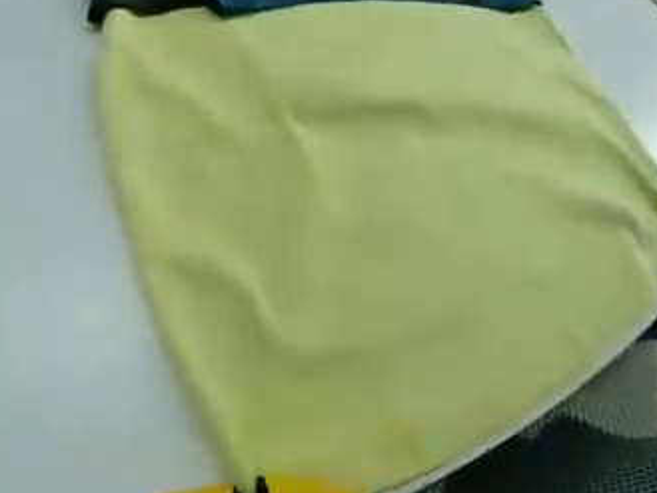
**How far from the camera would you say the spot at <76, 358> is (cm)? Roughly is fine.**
11

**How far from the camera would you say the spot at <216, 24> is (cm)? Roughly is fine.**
19

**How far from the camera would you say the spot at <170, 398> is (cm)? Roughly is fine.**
12

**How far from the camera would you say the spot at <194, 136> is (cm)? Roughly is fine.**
16

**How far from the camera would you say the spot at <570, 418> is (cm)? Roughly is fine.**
15

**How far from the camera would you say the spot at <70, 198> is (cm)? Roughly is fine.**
14

